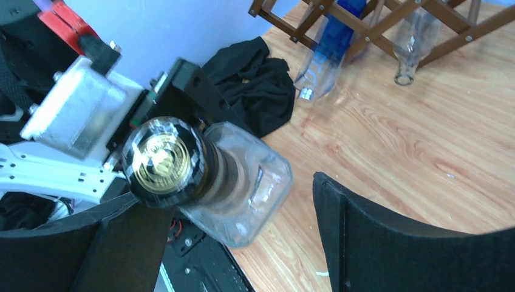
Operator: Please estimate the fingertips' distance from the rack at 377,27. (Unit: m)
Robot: 0.442 meters
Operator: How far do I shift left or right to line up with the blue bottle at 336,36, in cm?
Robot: right: 16.2 centimeters
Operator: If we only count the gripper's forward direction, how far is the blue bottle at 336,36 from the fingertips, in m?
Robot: 0.401 meters
